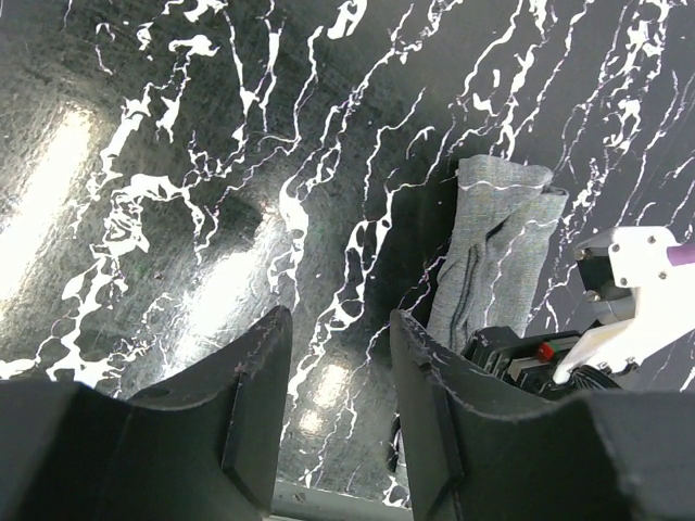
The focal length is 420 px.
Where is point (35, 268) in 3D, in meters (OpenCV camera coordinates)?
(-0.162, 0.002, 0.217)

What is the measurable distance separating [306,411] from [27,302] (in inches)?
7.13

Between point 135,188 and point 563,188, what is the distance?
0.308 m

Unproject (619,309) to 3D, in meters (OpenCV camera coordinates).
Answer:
(0.115, 0.019, 0.179)

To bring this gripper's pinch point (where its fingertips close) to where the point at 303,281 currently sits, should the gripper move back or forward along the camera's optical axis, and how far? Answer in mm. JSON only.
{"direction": "forward", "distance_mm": 125}

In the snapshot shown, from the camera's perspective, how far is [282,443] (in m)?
0.299

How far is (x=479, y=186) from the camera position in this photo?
0.276m

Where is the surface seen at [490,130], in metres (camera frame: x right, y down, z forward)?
(0.100, -0.095, 0.299)

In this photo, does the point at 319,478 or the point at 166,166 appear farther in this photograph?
the point at 319,478

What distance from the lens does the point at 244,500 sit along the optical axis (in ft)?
0.281

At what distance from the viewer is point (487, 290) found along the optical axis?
316mm

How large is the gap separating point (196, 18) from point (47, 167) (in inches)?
4.18

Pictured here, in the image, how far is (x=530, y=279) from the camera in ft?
1.053

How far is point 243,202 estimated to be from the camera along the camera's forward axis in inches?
9.76

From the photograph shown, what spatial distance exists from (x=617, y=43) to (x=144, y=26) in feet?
1.092

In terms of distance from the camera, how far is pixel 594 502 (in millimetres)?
36

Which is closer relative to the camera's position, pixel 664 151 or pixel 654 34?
pixel 654 34

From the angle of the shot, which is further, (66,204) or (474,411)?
(66,204)

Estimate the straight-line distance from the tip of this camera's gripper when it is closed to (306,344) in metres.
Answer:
0.144

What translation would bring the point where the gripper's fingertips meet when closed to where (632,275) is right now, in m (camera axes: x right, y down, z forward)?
(0.118, -0.015, 0.022)

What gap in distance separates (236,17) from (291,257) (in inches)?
5.37

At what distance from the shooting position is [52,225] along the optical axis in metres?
0.215

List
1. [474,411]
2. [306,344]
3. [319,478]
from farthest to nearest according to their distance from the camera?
[319,478] → [306,344] → [474,411]

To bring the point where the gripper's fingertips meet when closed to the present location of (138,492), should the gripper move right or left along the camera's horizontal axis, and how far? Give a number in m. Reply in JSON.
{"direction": "left", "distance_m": 0.023}

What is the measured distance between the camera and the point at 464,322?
0.312m

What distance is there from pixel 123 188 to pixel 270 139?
0.275ft

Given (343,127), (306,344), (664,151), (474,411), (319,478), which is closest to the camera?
(474,411)
